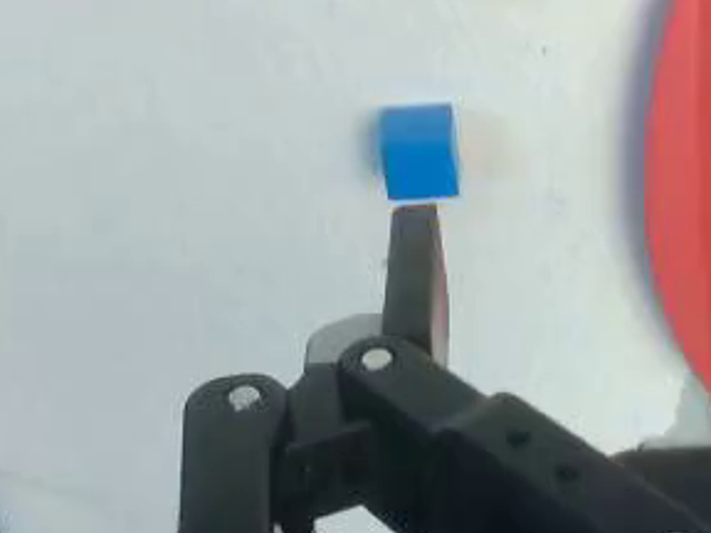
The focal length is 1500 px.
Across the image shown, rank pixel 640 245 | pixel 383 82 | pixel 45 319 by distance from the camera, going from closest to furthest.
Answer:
pixel 383 82, pixel 640 245, pixel 45 319

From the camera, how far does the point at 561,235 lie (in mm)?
662

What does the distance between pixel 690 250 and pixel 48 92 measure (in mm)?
271

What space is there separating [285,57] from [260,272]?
11.1cm

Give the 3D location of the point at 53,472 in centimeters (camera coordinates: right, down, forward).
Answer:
(-15.4, 10.6, 77.9)

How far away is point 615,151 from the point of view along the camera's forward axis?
2.076 feet

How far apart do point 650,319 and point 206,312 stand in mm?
206

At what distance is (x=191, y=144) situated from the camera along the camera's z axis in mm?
646

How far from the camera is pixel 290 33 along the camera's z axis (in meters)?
0.609

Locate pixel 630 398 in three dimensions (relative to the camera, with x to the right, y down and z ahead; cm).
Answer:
(13.4, 6.4, 72.0)

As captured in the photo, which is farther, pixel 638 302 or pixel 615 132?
pixel 638 302

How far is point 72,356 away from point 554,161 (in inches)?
9.85

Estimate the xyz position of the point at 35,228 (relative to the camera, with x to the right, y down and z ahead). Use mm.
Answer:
(-139, -16, 680)

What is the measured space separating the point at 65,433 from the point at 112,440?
0.075 feet

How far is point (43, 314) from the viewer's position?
2.332 feet

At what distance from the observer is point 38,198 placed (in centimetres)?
66.9

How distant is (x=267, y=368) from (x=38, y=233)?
122 mm

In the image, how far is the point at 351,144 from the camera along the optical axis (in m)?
0.640

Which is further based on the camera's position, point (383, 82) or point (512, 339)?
point (512, 339)

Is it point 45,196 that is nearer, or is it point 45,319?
point 45,196

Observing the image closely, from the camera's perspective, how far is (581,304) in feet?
2.252

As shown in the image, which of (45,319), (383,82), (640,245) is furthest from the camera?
(45,319)

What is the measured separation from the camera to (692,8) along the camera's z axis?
1.850 ft
